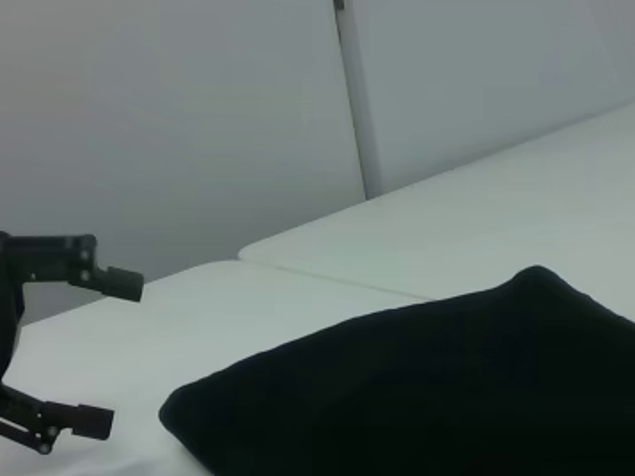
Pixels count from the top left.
<question>distance camera the spot at pixel (268, 354)
Answer in a sentence.</question>
<answer>The distance between the lens and the spot at pixel (268, 354) is 61.3cm.</answer>
<question>Is the spot at pixel (603, 238) more remote from the camera than the spot at pixel (564, 405)?</question>
<answer>yes</answer>
<question>Please identify which of the spot at pixel (6, 462) and the spot at pixel (222, 306) is nearest the camera. Answer in a sentence.</question>
<answer>In the comparison between the spot at pixel (6, 462) and the spot at pixel (222, 306), the closer to the camera is the spot at pixel (6, 462).</answer>
<question>Pick the nearer of the spot at pixel (34, 375) and the spot at pixel (591, 77). Answer in a sentence.</question>
<answer>Depth-wise, of the spot at pixel (34, 375) and the spot at pixel (591, 77), the nearer is the spot at pixel (34, 375).</answer>
